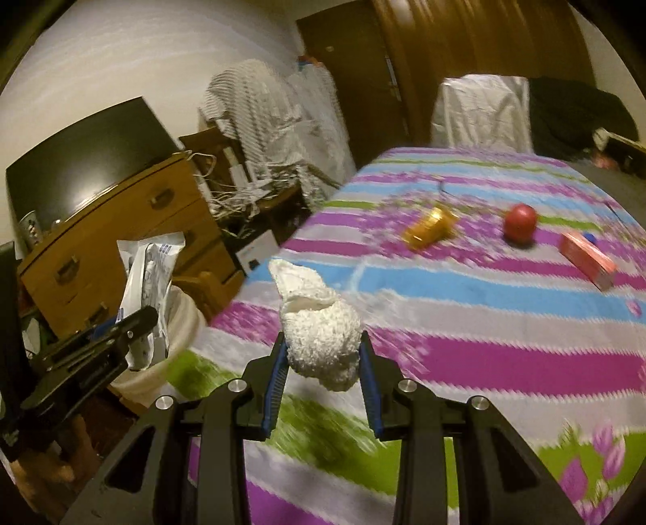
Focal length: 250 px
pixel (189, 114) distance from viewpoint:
112.1 centimeters
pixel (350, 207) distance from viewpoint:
59.5 centimeters
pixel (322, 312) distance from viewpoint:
11.0 centimeters
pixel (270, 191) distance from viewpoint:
128.9 centimeters
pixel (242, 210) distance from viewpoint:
112.1 centimeters
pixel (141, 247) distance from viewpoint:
19.0 centimeters
